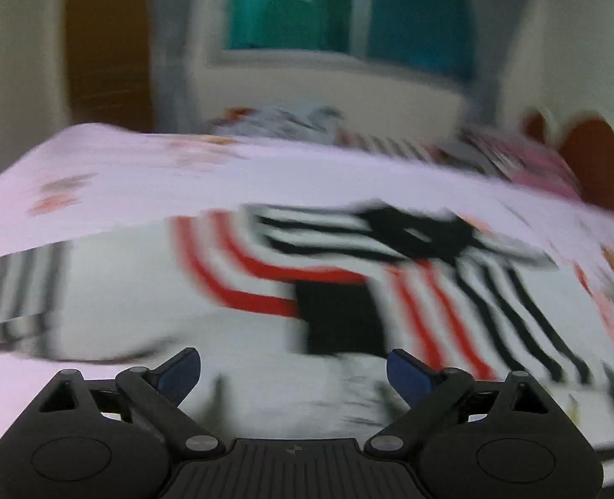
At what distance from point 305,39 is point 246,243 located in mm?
1782

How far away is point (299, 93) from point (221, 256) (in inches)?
66.17

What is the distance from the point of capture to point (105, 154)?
17.18 inches

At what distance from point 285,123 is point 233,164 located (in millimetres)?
919

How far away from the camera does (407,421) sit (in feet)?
0.22

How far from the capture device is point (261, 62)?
5.208 ft

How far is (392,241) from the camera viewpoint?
0.996 ft

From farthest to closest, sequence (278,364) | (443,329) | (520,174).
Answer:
(520,174), (443,329), (278,364)

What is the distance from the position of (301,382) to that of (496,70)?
2.05 meters

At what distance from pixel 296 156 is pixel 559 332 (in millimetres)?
420

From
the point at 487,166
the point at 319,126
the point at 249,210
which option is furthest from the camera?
the point at 319,126

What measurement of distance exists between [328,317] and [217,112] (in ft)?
6.00

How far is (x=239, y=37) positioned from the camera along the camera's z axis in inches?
61.00

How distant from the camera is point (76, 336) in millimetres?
169

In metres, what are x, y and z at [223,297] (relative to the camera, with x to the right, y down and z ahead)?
(-0.060, 0.034, 0.218)

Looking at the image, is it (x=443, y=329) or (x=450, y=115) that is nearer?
(x=443, y=329)

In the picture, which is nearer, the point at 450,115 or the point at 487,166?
the point at 487,166

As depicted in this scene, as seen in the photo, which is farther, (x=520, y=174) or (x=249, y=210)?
(x=520, y=174)

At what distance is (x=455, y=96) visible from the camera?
5.304 ft

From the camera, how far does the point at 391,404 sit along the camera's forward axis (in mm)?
164

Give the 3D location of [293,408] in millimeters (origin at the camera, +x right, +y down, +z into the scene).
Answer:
(-7, 86, 157)

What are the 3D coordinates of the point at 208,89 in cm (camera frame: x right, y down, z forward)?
(-57.4, -97.2, 165.8)

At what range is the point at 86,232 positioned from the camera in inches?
10.62
